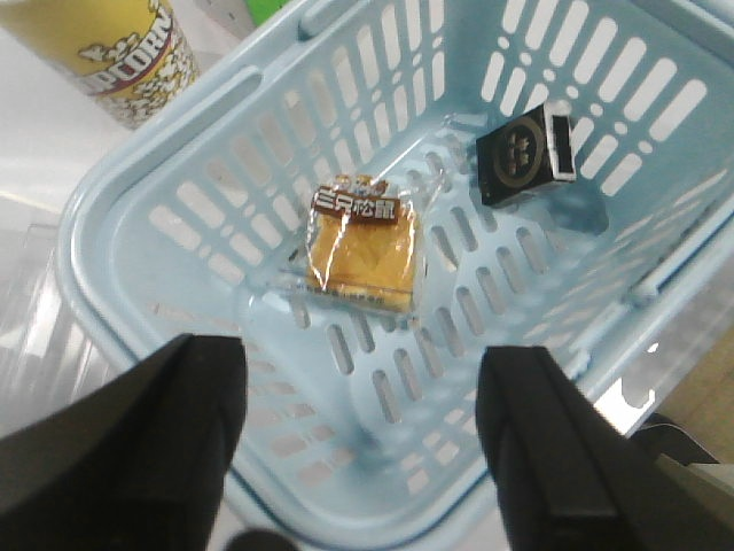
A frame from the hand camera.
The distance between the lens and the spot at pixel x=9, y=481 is 0.07 metres.
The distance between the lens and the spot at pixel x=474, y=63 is 0.41 metres.
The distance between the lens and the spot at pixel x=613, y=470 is 0.08 metres.
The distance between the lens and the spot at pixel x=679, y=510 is 0.07 metres.
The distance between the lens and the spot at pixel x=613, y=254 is 0.37 metres.
